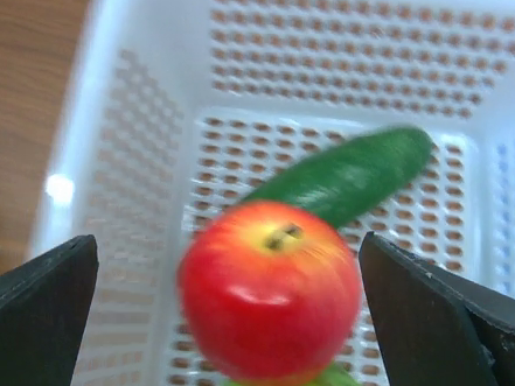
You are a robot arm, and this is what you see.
With the wrist camera held in place, toward which side should the cucumber be moved to centre it horizontally in the image?
left
The white basket at (140,43): move left or right to align with the gripper?
right
In screen terms, is the cucumber up or down from the white basket at (140,43)?
down
